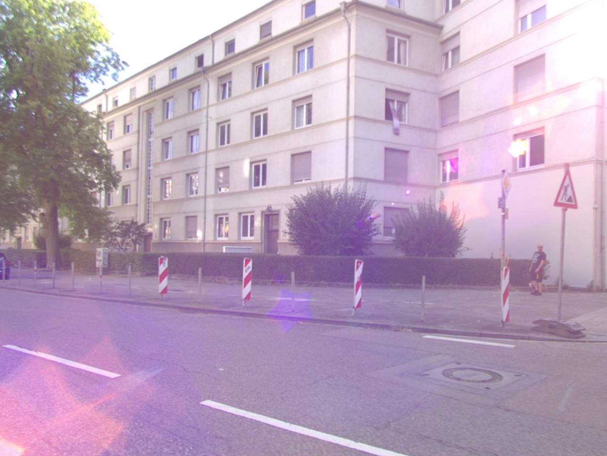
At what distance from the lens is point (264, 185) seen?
3085 centimetres

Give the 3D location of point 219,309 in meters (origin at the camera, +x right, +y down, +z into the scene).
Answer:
(-2.08, 1.97, 11.73)

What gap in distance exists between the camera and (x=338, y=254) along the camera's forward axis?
18.1m

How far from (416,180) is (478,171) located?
11.2 ft

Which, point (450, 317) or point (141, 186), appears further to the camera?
point (141, 186)

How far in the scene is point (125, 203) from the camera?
137ft

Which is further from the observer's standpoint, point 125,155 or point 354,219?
point 125,155

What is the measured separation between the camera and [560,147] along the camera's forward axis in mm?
18409

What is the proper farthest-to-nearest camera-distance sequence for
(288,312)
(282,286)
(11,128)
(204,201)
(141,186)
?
(141,186) > (204,201) > (11,128) > (282,286) > (288,312)

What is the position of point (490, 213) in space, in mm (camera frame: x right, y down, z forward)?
(8783, -638, 21573)

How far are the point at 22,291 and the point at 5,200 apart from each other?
25546mm

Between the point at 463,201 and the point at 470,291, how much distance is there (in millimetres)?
8870

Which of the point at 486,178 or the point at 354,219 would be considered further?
the point at 486,178

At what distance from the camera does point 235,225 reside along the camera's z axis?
2972cm

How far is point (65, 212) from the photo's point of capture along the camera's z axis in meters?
27.8

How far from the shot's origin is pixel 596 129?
56.1ft

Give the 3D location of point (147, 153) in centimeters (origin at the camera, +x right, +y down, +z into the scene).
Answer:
(-1296, -600, 3958)

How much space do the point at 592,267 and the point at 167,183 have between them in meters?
29.2

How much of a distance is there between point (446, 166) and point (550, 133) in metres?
6.47

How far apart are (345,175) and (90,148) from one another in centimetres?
1594

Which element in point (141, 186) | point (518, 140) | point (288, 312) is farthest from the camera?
point (141, 186)

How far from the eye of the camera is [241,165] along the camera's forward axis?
97.1ft

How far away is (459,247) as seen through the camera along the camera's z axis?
17.4 m
